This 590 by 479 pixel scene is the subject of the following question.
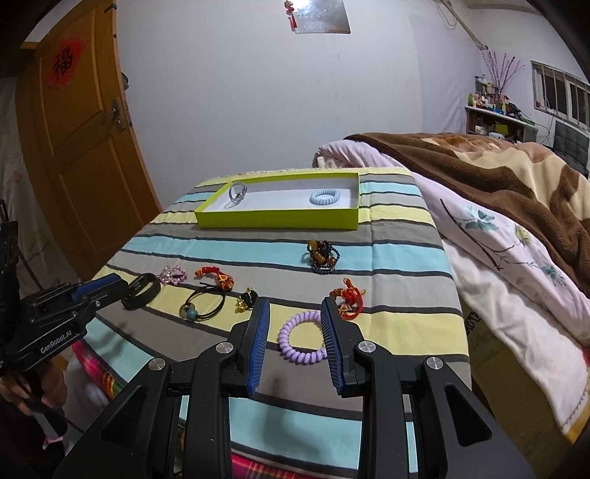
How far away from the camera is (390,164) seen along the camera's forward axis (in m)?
0.58

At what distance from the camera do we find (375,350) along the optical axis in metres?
0.07

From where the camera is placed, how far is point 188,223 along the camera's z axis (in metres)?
0.43

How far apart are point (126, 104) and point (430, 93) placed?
213.3 centimetres

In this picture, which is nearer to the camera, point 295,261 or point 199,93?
point 295,261

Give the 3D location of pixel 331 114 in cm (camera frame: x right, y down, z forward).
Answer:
(25.5, -88.1, 130.6)

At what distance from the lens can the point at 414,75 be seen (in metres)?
1.21

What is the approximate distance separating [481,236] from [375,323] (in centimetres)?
33.4

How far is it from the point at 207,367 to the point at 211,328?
16.3cm

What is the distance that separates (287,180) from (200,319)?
32.7cm

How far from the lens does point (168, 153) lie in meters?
1.19

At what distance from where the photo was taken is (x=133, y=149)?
0.84 metres

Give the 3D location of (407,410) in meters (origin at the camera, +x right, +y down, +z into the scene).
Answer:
(0.084, 0.120, 0.119)

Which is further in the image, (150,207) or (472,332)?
(150,207)

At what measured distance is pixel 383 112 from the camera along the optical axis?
53.40 inches

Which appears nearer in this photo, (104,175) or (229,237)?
(229,237)

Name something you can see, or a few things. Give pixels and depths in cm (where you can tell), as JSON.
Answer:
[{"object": "red knot", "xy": [349, 297], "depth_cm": 20.7}, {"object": "pink bead ring", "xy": [173, 275]}, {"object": "black elastic", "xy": [201, 306], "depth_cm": 24.2}, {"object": "red cord", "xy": [220, 277]}, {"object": "small gold charm", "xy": [246, 299], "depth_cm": 22.8}, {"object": "black band", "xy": [142, 290]}]

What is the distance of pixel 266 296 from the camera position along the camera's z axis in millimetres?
242
